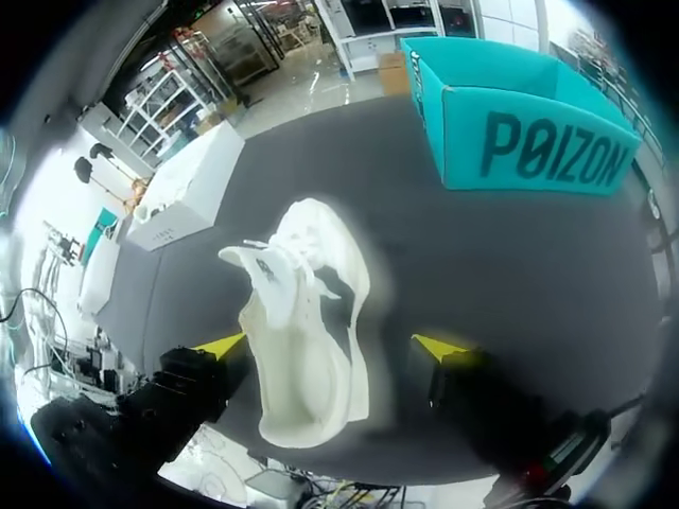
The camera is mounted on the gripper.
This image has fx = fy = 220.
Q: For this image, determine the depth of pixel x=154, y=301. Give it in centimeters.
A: 44.4 centimeters
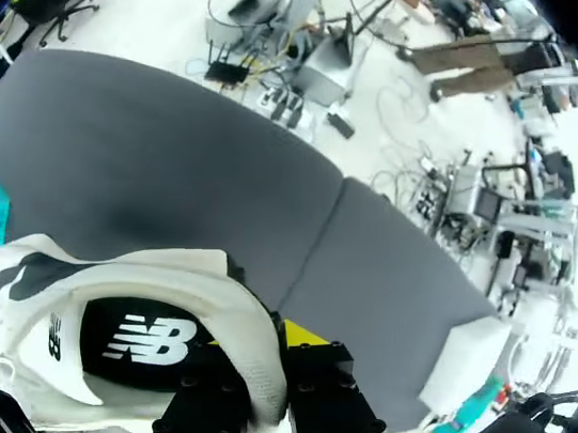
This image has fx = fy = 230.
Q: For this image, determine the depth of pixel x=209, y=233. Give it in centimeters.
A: 34.6 centimeters
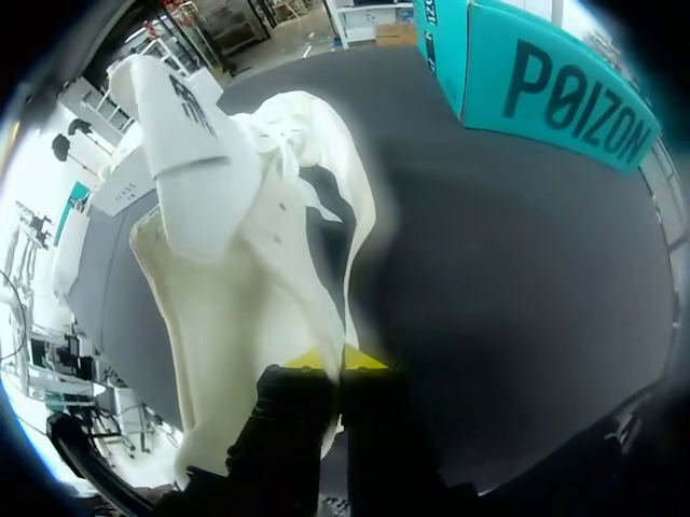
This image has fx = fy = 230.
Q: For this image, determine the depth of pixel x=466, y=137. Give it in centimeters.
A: 19.6 centimeters
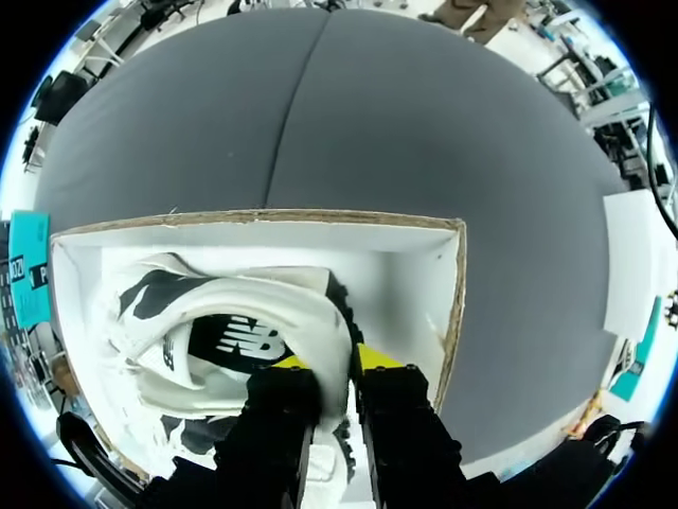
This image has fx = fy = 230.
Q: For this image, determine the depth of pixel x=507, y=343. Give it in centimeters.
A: 19.5 centimeters
